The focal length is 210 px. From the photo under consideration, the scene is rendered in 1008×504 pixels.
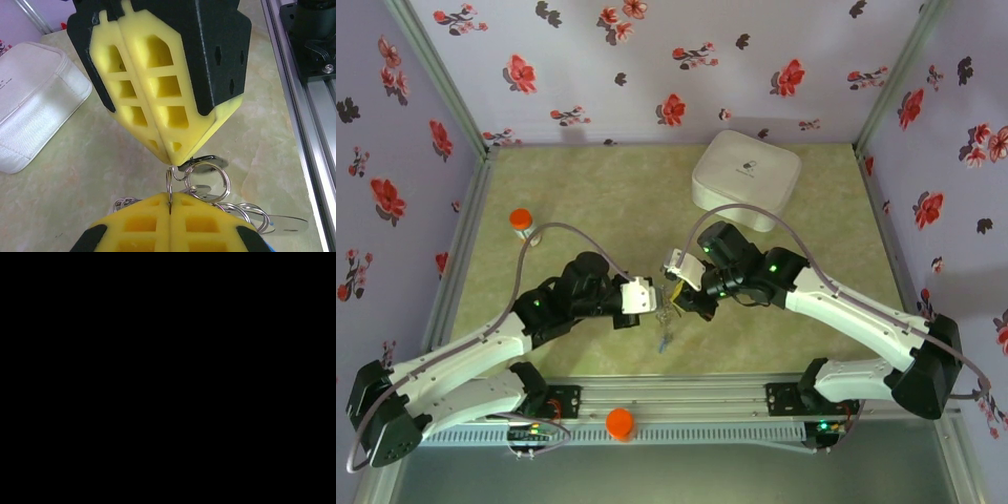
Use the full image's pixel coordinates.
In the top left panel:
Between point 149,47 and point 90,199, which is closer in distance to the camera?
point 149,47

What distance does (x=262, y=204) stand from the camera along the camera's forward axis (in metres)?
0.24

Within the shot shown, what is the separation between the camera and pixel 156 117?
7.7cm

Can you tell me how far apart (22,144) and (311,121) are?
47.8cm

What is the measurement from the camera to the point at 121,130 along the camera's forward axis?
1.225ft

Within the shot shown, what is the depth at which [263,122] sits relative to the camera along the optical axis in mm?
298

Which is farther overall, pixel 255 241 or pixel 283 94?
pixel 283 94

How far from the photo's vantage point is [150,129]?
0.274 feet

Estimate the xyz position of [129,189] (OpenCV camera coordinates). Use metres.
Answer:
(-0.057, 0.095, 0.307)

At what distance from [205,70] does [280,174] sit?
24.8 cm

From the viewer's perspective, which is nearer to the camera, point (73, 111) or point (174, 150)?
point (174, 150)

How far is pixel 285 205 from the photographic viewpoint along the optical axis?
0.23 m

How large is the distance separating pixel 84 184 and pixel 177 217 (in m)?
0.31

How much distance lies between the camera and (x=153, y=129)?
82mm

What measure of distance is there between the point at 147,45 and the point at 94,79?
30 mm

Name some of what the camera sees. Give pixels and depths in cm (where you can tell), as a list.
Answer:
- key (209, 160)
- keyring (210, 181)
- white rounded square box (36, 100): 37.1 cm
- silver blade (286, 223): 22.6 cm

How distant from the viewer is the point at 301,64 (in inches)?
12.61

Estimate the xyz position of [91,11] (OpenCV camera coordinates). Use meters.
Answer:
(-0.024, -0.036, 0.065)
